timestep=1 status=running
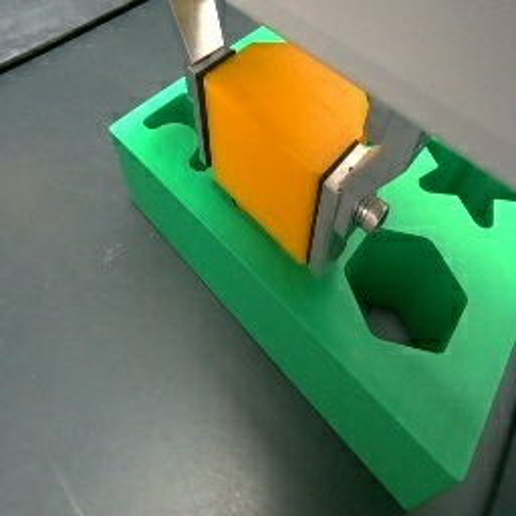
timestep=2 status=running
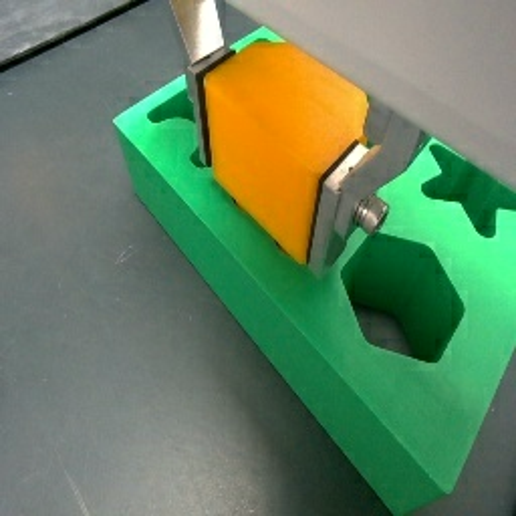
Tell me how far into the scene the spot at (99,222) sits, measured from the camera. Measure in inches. 9.3
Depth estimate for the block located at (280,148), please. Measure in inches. 4.7
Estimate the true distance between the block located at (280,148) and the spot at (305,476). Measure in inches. 4.7
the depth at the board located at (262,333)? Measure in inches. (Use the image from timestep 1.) 6.7
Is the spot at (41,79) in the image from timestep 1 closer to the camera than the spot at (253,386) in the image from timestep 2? no
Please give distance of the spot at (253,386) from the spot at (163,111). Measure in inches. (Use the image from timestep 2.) 5.9
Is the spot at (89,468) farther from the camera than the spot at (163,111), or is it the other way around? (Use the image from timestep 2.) spot at (163,111)
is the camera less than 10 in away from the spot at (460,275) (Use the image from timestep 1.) yes
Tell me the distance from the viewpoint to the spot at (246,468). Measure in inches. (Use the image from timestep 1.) 6.0
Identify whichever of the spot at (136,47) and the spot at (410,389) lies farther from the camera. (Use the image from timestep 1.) spot at (136,47)
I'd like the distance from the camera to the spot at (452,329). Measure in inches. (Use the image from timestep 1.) 5.4
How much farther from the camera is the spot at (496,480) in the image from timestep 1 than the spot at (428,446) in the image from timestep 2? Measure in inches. 1.5
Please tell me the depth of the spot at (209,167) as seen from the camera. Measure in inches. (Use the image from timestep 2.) 7.4
